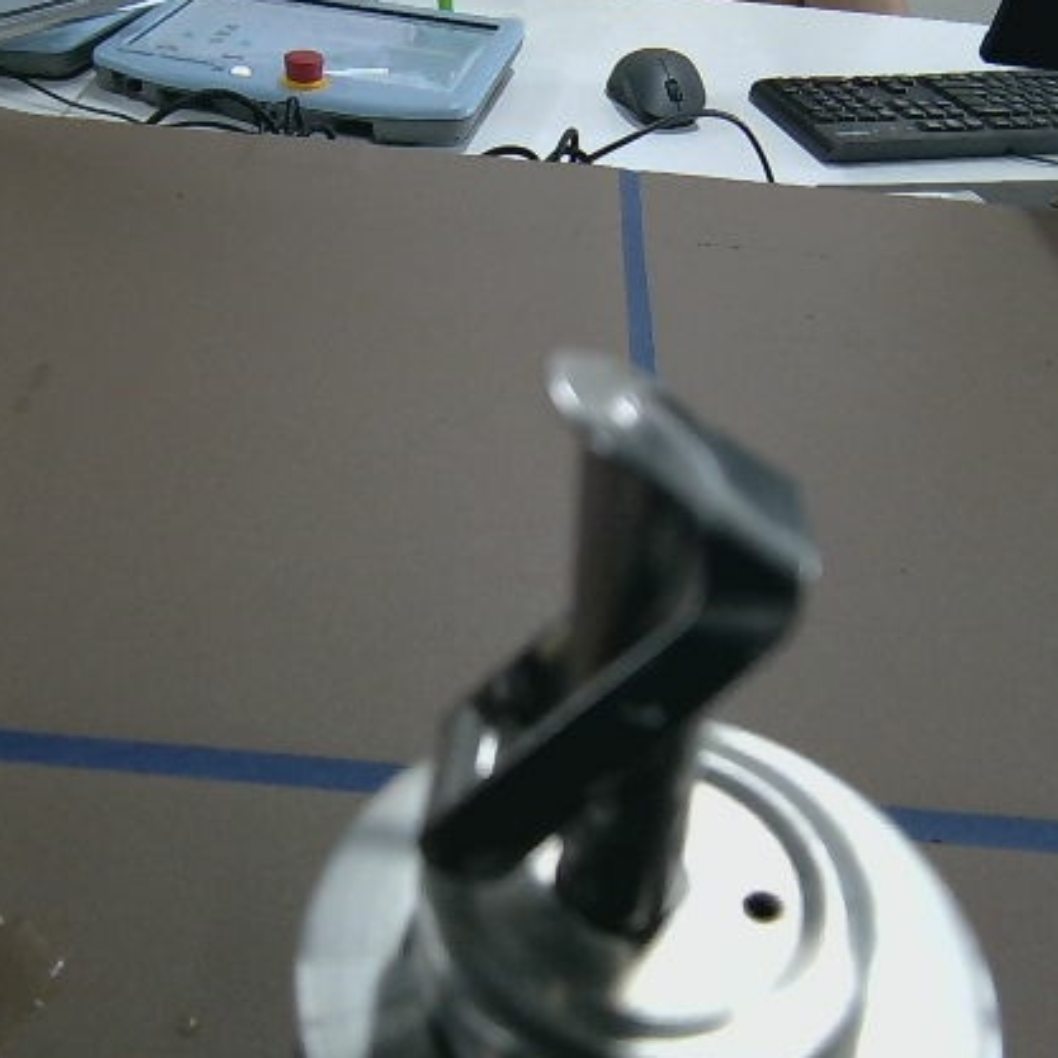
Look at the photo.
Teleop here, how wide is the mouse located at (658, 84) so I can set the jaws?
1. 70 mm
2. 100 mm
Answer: 1. 70 mm
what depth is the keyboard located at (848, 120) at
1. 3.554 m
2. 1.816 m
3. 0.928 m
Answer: 3. 0.928 m
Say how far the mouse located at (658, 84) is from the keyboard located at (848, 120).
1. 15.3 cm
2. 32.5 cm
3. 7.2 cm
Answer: 1. 15.3 cm
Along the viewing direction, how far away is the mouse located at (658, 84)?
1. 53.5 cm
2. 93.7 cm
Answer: 2. 93.7 cm
